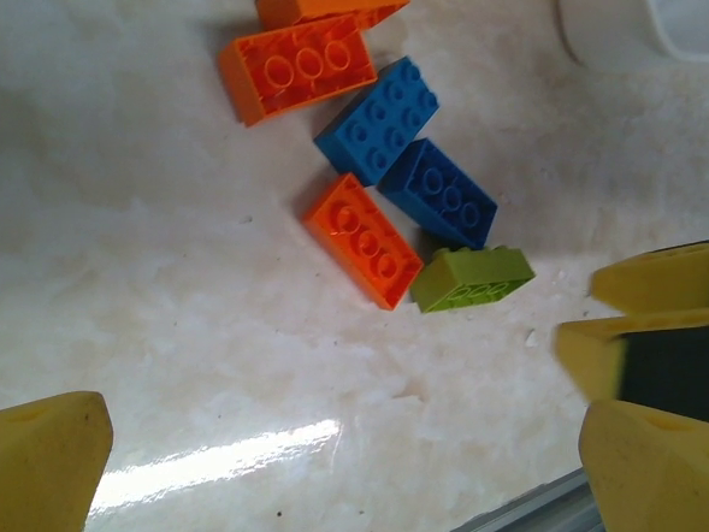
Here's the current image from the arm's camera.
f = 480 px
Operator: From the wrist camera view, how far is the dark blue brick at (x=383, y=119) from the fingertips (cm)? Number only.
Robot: 16
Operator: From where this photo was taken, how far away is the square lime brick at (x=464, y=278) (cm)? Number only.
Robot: 23
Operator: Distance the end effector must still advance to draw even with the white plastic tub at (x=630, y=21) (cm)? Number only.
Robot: 27
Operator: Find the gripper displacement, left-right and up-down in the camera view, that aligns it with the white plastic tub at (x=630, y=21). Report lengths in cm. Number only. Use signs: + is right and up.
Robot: [18, 7]
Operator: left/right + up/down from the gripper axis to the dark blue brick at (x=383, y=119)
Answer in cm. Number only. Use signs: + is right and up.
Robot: [2, 3]
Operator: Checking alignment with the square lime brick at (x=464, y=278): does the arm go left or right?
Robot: right
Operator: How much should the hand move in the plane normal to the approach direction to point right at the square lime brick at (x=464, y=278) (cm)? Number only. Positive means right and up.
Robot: [6, -4]
